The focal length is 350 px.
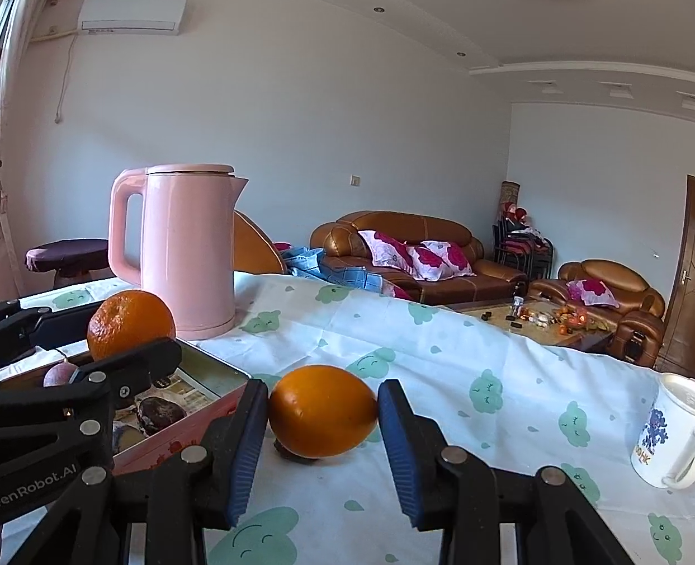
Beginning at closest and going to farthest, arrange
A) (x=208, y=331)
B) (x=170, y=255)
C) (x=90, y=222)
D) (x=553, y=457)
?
1. (x=553, y=457)
2. (x=170, y=255)
3. (x=208, y=331)
4. (x=90, y=222)

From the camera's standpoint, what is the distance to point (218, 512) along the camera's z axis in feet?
0.190

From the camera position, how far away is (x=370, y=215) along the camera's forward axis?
2966 millimetres

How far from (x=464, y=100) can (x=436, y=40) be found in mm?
878

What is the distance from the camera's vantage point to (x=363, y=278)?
1683 mm

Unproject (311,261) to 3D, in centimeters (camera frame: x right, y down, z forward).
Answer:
(-15.9, -9.2, 150.2)

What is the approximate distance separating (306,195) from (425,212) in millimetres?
1429

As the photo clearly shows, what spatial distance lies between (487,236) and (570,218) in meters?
1.188

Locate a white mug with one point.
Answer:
[675, 435]

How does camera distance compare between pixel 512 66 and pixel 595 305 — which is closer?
pixel 595 305

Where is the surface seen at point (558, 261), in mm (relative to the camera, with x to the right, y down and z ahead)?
(2673, -293, 3742)

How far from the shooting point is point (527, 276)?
3339 millimetres

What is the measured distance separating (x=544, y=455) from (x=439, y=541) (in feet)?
0.521

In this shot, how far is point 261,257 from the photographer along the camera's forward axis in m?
1.373

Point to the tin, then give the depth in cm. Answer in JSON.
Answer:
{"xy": [183, 435], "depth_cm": 19.9}

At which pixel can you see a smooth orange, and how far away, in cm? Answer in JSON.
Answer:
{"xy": [317, 421], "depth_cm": 10.8}

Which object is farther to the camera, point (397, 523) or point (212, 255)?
point (212, 255)

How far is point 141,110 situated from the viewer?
6.193ft

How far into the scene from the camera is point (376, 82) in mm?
2885

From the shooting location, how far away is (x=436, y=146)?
3483 mm
